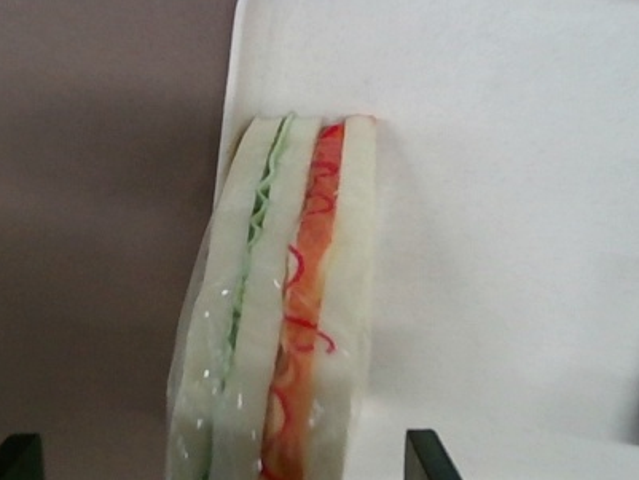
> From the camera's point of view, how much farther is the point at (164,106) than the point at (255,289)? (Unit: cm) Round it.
Approx. 5 centimetres.
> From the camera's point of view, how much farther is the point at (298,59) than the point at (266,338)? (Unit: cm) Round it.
Approx. 4 centimetres.
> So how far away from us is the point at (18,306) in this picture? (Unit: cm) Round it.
Approx. 26 centimetres.
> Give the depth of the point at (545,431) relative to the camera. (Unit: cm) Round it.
Approx. 25 centimetres.
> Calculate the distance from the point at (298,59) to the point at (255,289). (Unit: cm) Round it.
Approx. 9 centimetres.
